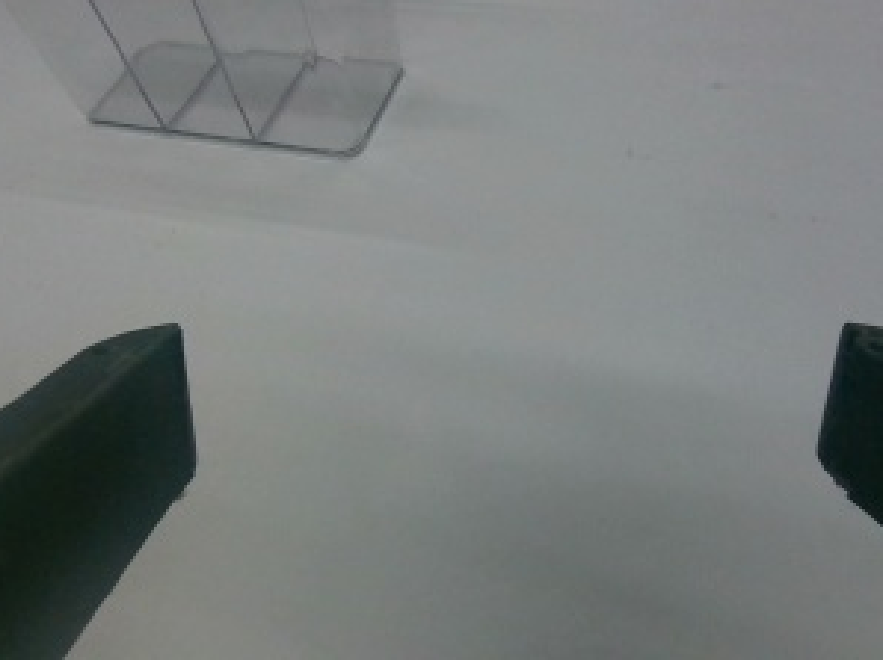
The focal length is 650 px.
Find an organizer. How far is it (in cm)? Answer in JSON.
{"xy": [223, 45], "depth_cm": 21.6}
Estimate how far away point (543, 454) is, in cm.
16.9
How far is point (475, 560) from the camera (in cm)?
15.5
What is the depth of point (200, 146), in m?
0.26
